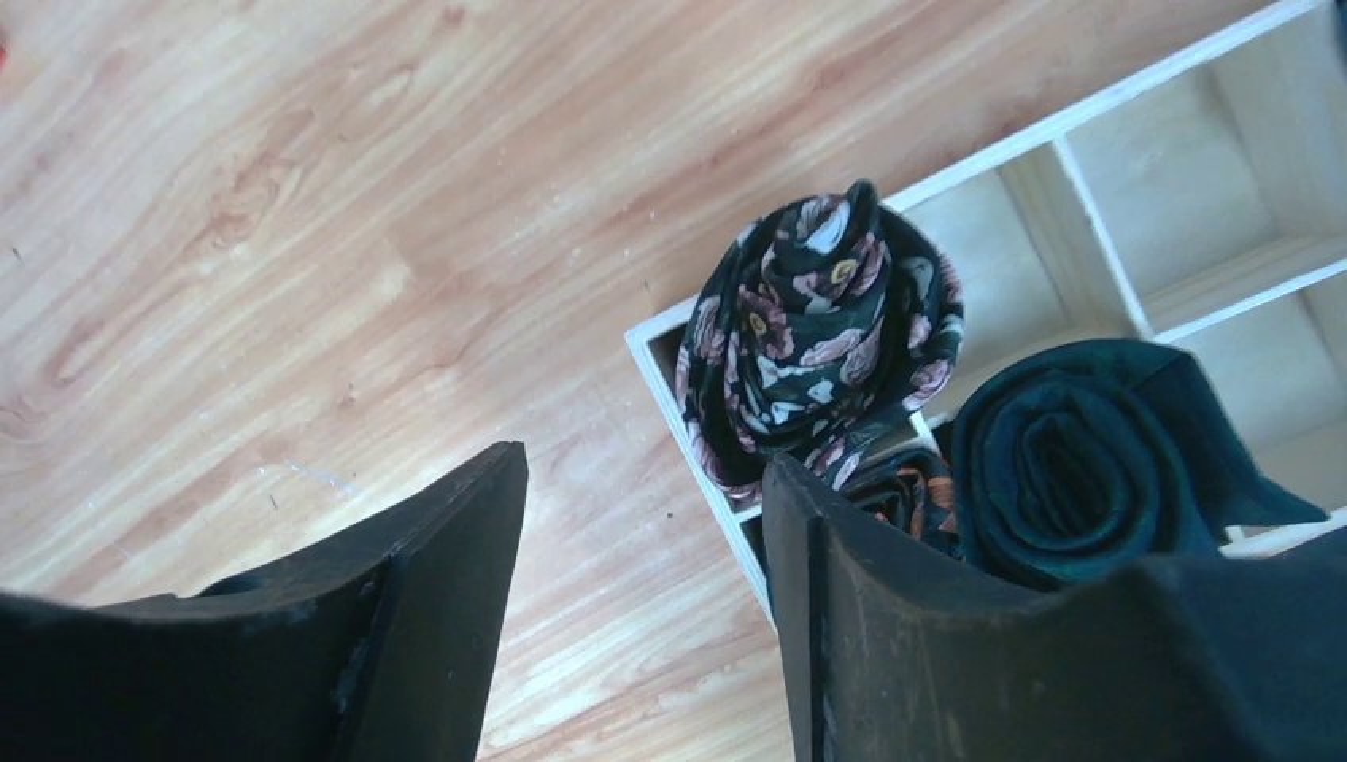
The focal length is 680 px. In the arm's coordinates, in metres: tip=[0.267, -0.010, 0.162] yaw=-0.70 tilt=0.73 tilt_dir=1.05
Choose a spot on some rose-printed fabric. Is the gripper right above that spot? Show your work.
Rose-printed fabric: pixel (825, 329)
Going straight down, the gripper lands at: (677, 408)
Offset right in the picture ≈ 0.040 m
Offset up in the picture ≈ 0.025 m
Picture right, in the arm's axes = (cos(yaw), sin(yaw)) = (cos(-0.70), sin(-0.70)) = (0.765, -0.644)
Picture up, in the arm's axes = (-sin(yaw), cos(yaw)) = (0.644, 0.765)
Move = offset right × picture right + offset up × picture up = 0.040 × (0.765, -0.644) + 0.025 × (0.644, 0.765) = (0.047, -0.007) m
Target = tip + move = (0.267, -0.010) + (0.047, -0.007) = (0.314, -0.017) m
Distance to move = √(0.047² + (-0.007)²) = 0.048 m
Lined up (within 0.02 m)? 0.048 ≥ 0.02, so no
